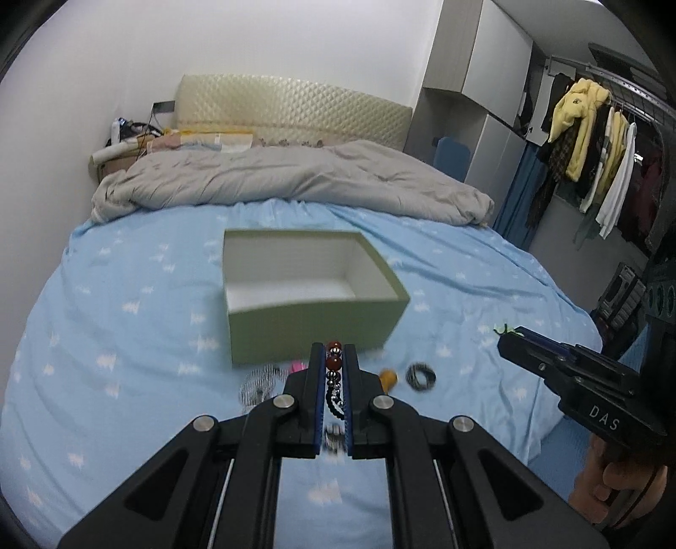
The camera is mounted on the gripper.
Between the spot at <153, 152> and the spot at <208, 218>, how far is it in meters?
0.95
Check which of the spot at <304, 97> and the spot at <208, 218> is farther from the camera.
spot at <304, 97>
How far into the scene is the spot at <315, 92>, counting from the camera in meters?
1.46
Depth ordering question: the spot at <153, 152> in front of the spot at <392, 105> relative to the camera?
yep
